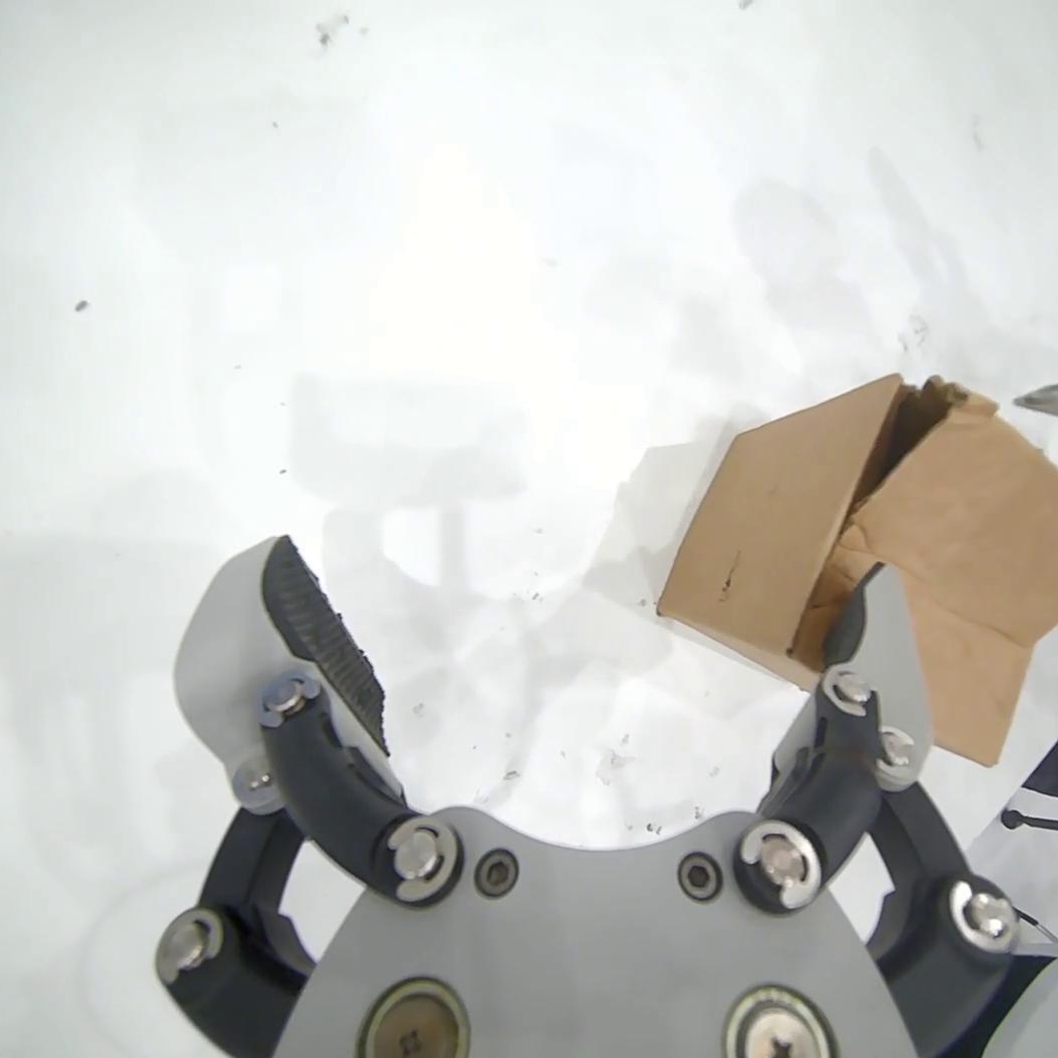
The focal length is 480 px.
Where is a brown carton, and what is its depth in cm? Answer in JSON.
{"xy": [924, 483], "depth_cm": 11.4}
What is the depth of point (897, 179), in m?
0.224
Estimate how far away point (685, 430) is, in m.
0.189
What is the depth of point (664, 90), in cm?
17.9
